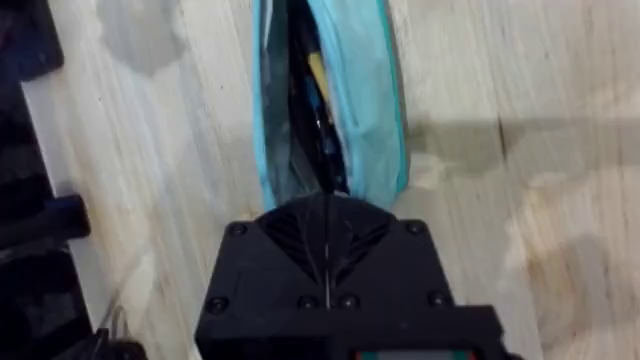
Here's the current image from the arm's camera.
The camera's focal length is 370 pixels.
the point at column 458, row 123 camera depth: 0.259 meters.
camera proximity the point at column 162, row 315 vs the point at column 502, row 53: The point at column 502, row 53.
the point at column 108, row 121 camera depth: 0.360 meters.
the point at column 474, row 331 distance to camera: 0.077 meters.
the point at column 102, row 242 depth value: 0.387 meters.
depth of the point at column 71, row 233: 0.382 meters.
